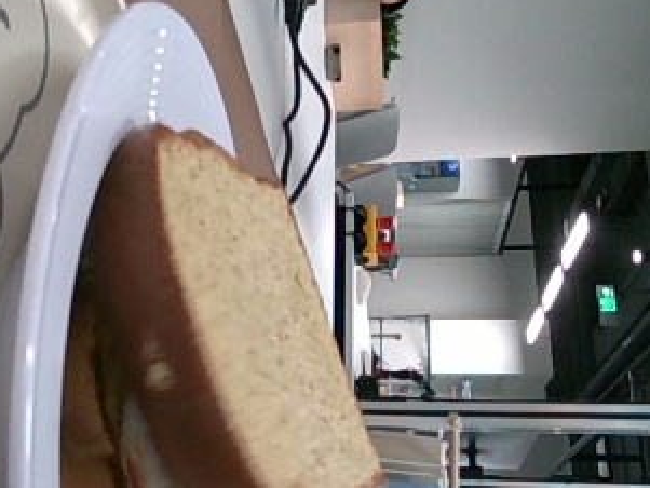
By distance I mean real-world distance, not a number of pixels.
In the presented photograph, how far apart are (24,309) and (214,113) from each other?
5.99 inches

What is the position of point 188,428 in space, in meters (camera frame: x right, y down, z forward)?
(-0.029, 0.039, 0.173)

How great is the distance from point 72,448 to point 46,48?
111mm

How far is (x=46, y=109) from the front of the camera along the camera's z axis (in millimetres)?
226

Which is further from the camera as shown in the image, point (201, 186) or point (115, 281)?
point (201, 186)

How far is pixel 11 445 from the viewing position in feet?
0.41

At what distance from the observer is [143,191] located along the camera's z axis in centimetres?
18.4

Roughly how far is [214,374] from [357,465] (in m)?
0.09

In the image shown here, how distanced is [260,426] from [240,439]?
1.1 centimetres

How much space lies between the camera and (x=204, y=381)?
0.565 ft

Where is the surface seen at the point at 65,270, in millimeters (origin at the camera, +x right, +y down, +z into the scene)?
(-48, 5, 151)

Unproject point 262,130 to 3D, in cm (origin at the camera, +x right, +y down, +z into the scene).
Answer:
(-4.9, -8.6, 64.2)

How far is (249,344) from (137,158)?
0.05 m

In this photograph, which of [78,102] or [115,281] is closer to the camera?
[78,102]

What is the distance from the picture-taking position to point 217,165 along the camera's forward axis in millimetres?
235

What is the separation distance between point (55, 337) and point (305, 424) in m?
0.09

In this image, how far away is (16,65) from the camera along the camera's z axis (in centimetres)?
20.7

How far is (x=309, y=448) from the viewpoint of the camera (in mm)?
214

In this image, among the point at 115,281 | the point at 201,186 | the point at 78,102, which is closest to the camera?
the point at 78,102

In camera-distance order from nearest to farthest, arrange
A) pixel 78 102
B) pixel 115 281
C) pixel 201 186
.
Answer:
pixel 78 102 → pixel 115 281 → pixel 201 186

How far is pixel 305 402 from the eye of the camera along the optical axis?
0.23 meters

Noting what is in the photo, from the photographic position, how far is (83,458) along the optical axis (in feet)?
0.61
